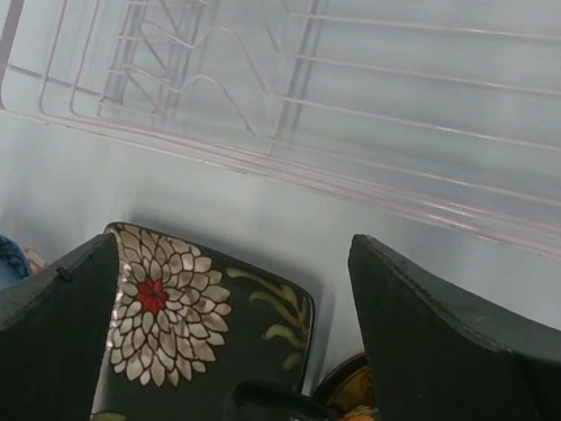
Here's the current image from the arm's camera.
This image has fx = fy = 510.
### Need to know if the spot at (x=120, y=24) is further from the camera than the spot at (x=345, y=303). True or false?
True

### i need the depth for the spot at (x=326, y=249)
357 millimeters

### Is the spot at (x=344, y=174) nearer than 700 millimeters to the camera or not? True or false?
True

### Please determine how far apart the spot at (x=120, y=24) and the spot at (x=326, y=249) are.
280 millimeters

